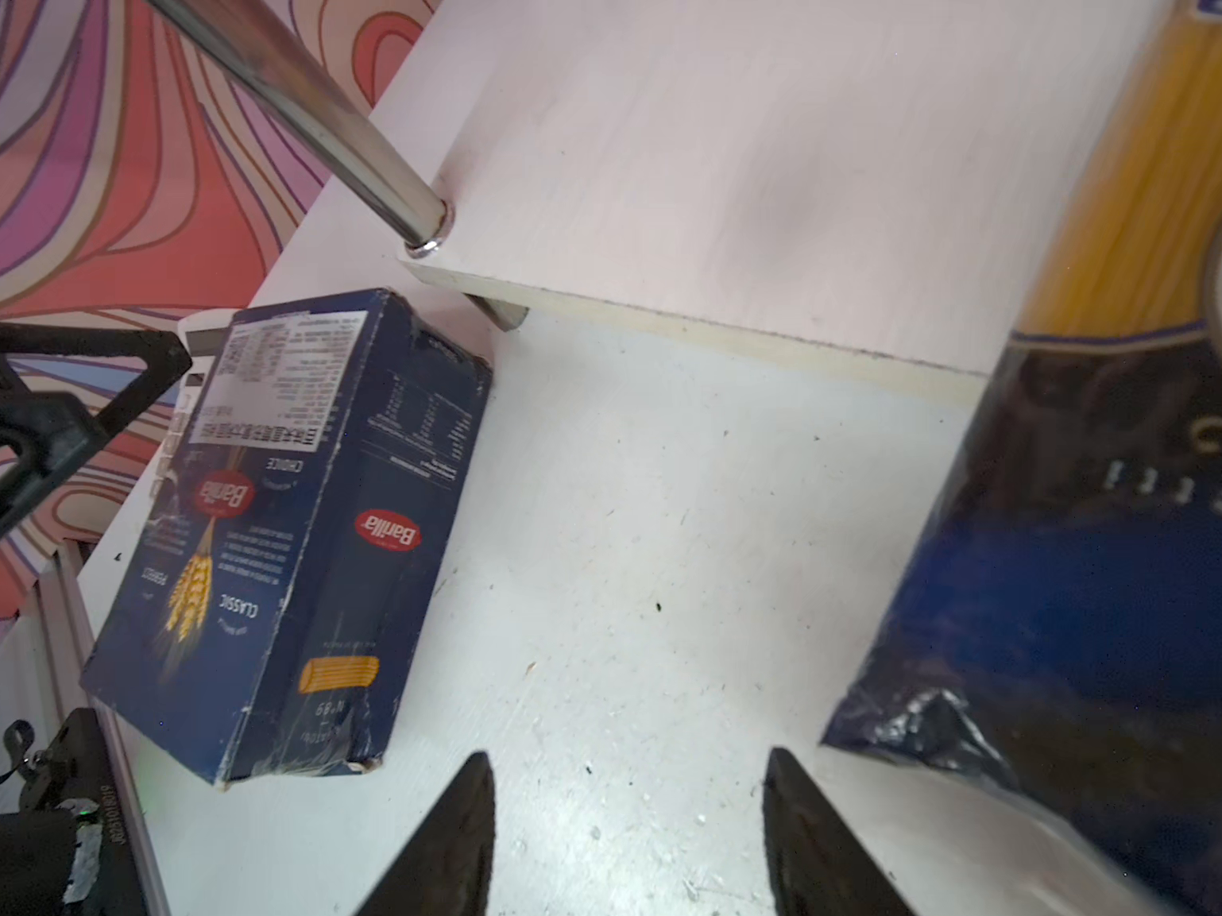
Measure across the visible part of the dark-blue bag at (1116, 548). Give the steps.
Real size: about 14.5 cm
Edge pixels: (1116, 111), (1116, 880)
Apparent size = 880 - 111 = 769 px
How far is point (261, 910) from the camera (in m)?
0.248
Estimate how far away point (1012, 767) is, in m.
0.087
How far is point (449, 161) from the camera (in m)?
0.278
